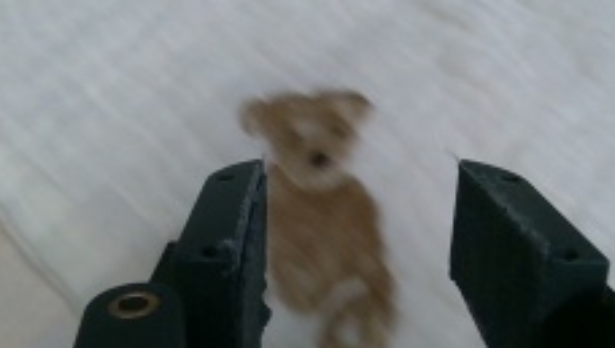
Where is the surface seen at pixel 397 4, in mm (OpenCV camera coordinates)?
(31, -58, 199)

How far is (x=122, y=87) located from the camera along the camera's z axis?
181 mm

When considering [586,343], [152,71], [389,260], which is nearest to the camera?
[586,343]

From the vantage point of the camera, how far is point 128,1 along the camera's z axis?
197 mm

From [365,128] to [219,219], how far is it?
0.321ft

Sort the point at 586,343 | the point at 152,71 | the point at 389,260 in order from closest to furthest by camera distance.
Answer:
the point at 586,343
the point at 389,260
the point at 152,71

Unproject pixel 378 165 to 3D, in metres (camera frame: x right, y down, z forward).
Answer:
(0.021, -0.002, 0.170)

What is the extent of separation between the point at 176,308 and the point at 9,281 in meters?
0.10

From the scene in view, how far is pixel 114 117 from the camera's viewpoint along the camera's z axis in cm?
17.6

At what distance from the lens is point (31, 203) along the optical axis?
0.16 m

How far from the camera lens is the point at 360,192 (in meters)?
0.17

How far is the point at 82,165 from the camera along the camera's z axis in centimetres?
16.9

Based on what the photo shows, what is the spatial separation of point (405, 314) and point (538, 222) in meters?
0.08

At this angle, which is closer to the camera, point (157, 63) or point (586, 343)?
point (586, 343)

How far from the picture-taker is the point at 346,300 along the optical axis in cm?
15.2

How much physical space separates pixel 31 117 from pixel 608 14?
0.19 meters

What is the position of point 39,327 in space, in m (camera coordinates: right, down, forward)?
(-0.068, 0.039, 0.147)

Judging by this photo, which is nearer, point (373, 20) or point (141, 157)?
point (141, 157)

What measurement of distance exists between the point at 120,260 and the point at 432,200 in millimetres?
87

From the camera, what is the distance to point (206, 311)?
2.99 inches

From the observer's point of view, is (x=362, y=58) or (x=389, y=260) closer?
(x=389, y=260)

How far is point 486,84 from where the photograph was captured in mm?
184

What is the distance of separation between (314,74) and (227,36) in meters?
0.03
